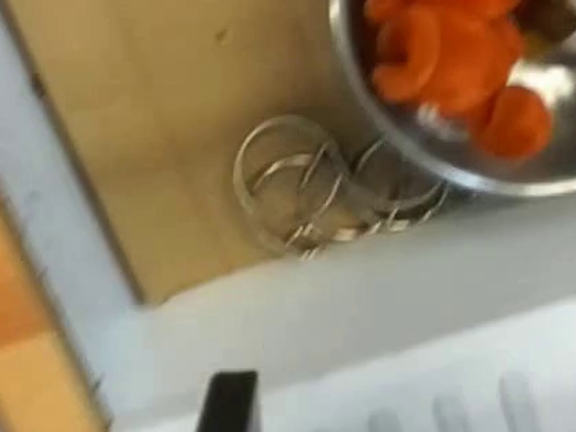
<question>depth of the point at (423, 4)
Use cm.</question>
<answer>Roughly 28.2 cm from the viewpoint.</answer>
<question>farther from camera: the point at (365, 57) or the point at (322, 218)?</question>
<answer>Farther: the point at (322, 218)</answer>
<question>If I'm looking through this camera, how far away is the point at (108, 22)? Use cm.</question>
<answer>That's 31.8 cm.</answer>
